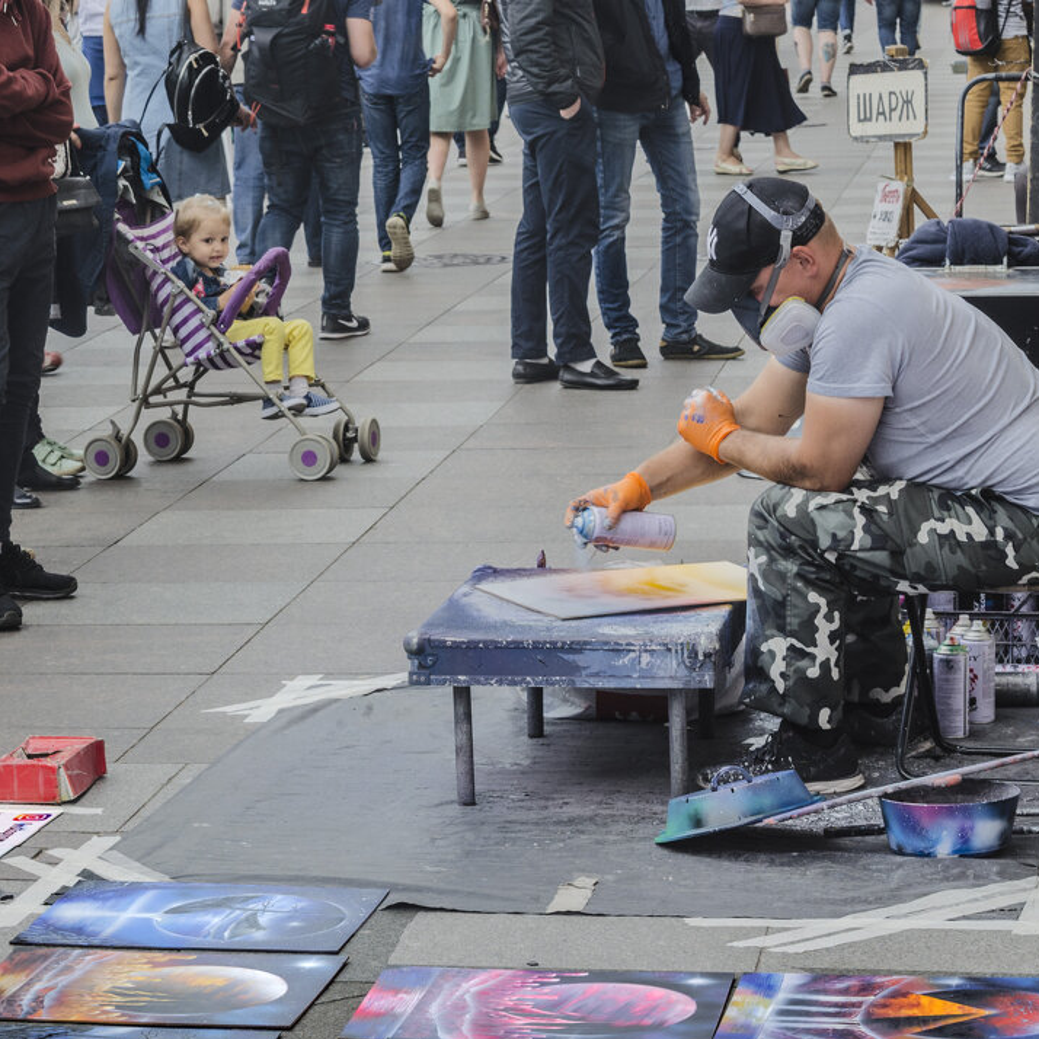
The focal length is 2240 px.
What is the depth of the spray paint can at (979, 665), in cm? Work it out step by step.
Opposite edges: (977, 620), (983, 723)
True size ~ 25.3 cm
Apparent size = sqrt((983 - 977)**2 + (723 - 620)**2) = 103 px
Depth = focal length * true size / apparent size = 2240 * 25.3 / 103 = 550.2 cm
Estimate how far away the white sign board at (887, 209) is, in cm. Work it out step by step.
Opposite edges: (889, 178), (880, 249)
True size ~ 25.7 cm
Apparent size = sqrt((889 - 880)**2 + (249 - 178)**2) = 72 px
Depth = focal length * true size / apparent size = 2240 * 25.7 / 72 = 799.6 cm
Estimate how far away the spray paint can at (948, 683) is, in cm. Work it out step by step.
Opposite edges: (950, 640), (950, 738)
True size ~ 23.2 cm
Apparent size = 738 - 640 = 98 px
Depth = focal length * true size / apparent size = 2240 * 23.2 / 98 = 530.3 cm
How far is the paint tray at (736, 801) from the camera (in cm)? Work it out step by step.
Opposite edges: (655, 838), (817, 797)
True size ~ 34.8 cm
Apparent size = sqrt((817 - 655)**2 + (838 - 797)**2) = 167 px
Depth = focal length * true size / apparent size = 2240 * 34.8 / 167 = 466.8 cm
